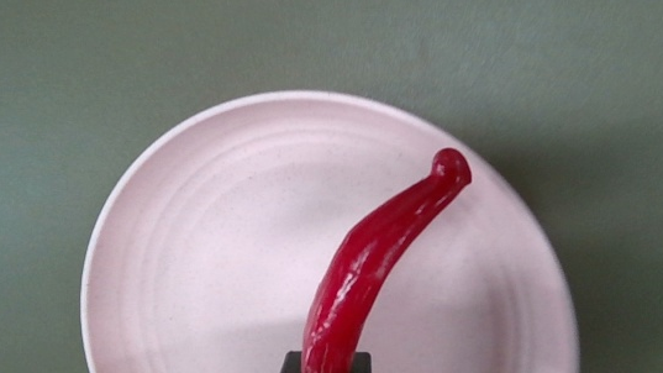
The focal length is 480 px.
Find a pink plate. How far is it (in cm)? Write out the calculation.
Position in the image: (220, 231)
Endpoints: (88, 253), (566, 288)
Apparent span = √((566 − 88)² + (288 − 253)²) = 479 px
True span ≈ 18.3 cm
Depth = focal length × true span / apparent span = 480 × 18.3 / 479 = 18.3 cm
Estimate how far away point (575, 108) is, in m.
0.173
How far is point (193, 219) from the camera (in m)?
0.197
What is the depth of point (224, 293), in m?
0.204
